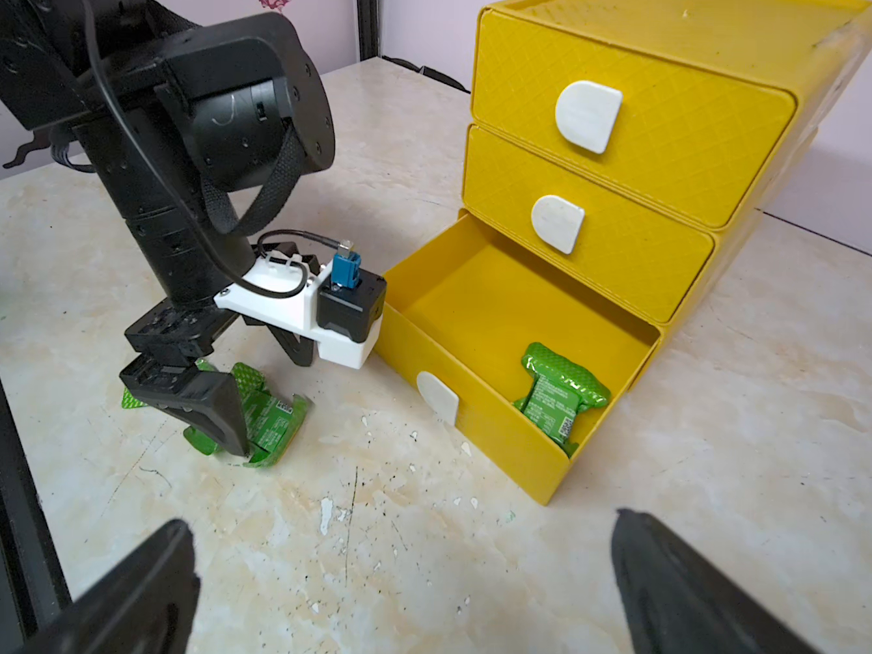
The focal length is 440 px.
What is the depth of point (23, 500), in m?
0.293
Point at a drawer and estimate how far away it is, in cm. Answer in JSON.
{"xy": [637, 255], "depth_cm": 28.5}
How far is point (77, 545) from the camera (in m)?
0.275
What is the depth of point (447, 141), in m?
0.638
